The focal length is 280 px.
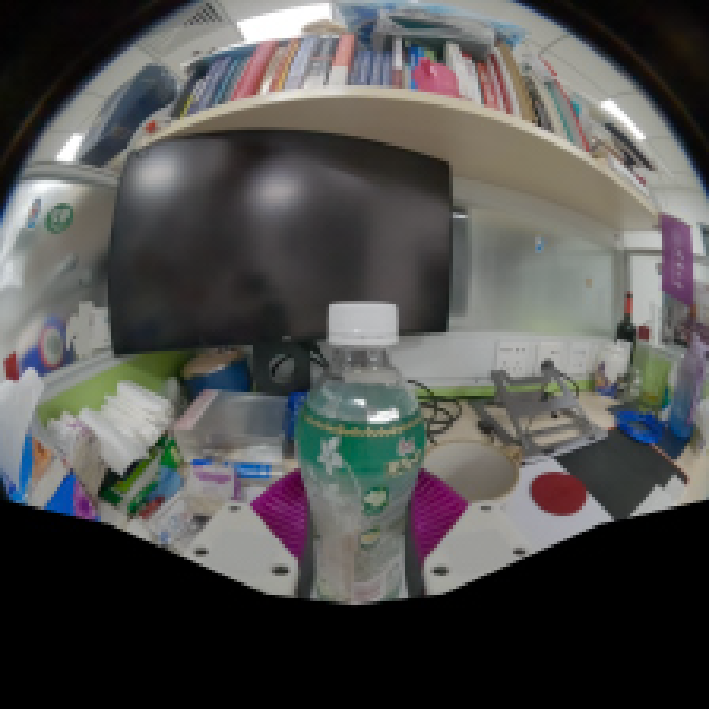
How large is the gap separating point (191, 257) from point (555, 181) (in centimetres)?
64.2

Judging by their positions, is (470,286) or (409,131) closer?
(409,131)

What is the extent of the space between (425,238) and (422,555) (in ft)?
1.422

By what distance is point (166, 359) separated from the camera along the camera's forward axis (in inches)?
16.52

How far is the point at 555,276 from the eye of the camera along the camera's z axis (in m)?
0.516

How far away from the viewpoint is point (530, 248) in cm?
50.0

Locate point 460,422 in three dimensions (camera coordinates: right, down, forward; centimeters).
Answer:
(18.9, 12.5, 46.5)

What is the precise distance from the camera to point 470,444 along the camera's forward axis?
233 mm

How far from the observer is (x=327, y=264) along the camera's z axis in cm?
37.5

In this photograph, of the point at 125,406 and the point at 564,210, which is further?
the point at 564,210

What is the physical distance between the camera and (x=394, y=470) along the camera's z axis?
93 millimetres

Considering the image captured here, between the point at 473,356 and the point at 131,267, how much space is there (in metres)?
0.625

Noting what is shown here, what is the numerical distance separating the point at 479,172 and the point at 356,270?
332 millimetres

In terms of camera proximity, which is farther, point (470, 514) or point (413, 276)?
point (413, 276)

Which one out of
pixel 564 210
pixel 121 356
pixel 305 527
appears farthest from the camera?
pixel 564 210

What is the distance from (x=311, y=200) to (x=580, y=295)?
676 mm

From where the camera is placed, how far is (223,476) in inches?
10.33

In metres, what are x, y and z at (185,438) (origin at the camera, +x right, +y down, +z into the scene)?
(-0.222, 0.110, 0.298)

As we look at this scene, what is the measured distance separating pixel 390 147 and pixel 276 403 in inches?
17.43

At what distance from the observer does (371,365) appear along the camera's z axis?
0.102 meters

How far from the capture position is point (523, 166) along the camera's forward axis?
328mm

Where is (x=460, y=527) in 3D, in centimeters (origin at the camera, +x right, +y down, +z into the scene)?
(3.9, 6.4, 8.2)

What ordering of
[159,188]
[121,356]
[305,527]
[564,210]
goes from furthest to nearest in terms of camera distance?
[564,210], [121,356], [159,188], [305,527]
